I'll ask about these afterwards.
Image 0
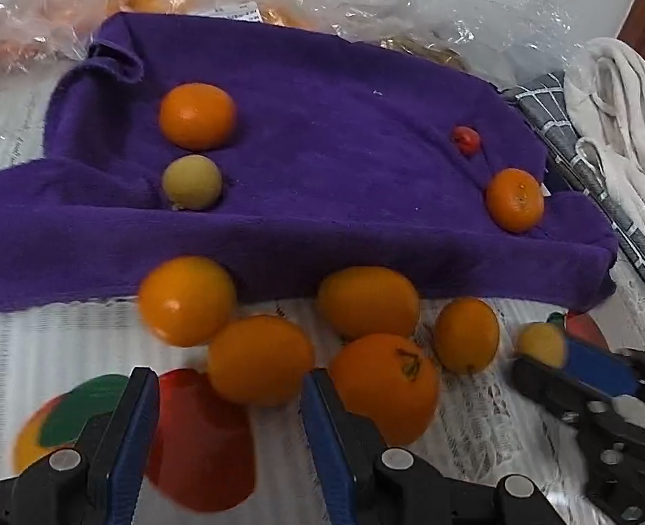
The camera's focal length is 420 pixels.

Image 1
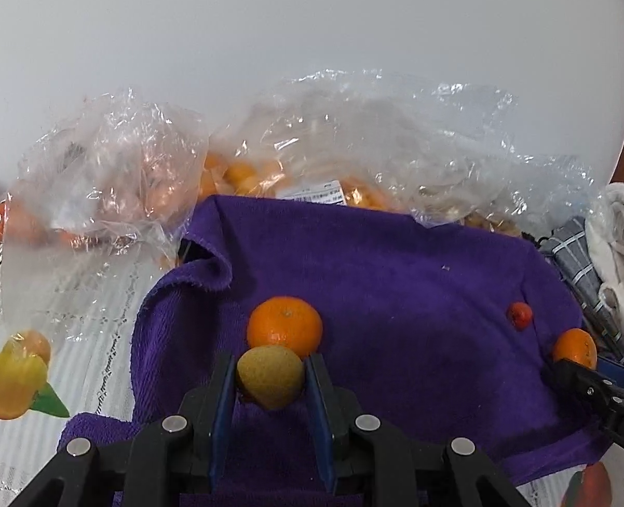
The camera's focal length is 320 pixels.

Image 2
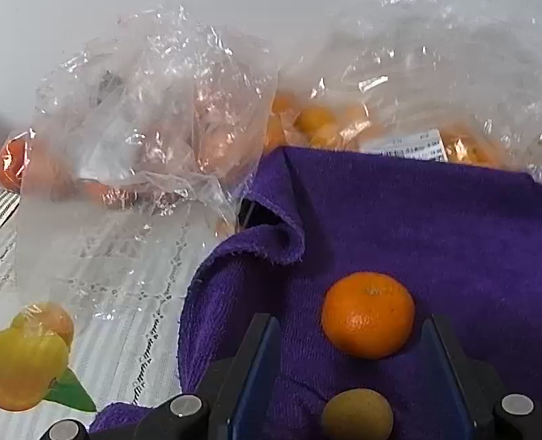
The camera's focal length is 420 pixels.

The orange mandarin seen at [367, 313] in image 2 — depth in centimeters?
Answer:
16.5
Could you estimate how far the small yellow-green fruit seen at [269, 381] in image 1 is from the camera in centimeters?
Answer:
10.1
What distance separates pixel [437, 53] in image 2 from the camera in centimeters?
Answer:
27.3
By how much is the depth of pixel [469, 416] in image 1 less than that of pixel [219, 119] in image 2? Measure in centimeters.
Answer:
9.9
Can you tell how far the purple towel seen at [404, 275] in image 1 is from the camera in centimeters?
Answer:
25.0
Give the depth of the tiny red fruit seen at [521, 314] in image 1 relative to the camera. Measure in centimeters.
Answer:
21.6
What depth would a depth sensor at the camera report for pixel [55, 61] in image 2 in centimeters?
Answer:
35.8
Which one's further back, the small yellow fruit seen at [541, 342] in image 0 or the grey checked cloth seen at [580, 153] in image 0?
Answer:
grey checked cloth
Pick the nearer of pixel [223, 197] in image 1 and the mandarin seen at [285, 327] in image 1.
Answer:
mandarin seen at [285, 327] in image 1
